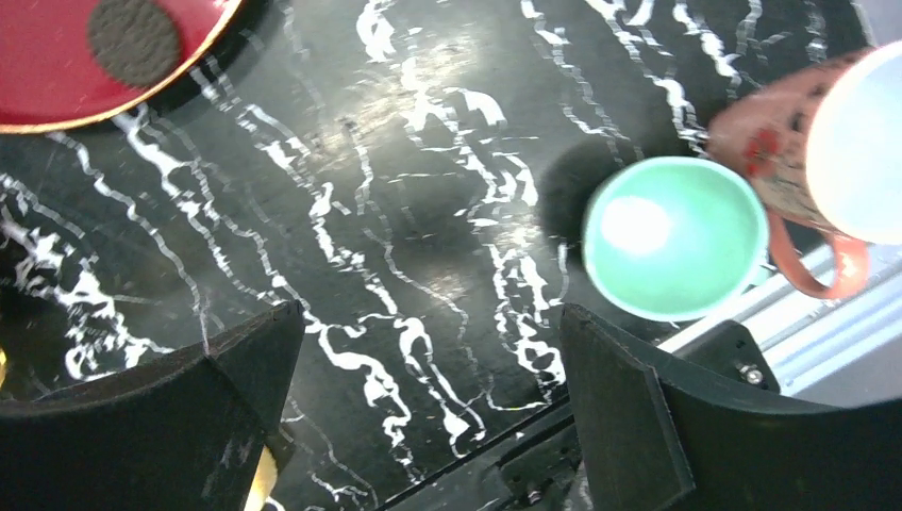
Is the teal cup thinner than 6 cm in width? no
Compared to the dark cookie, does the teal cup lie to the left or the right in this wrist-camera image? right
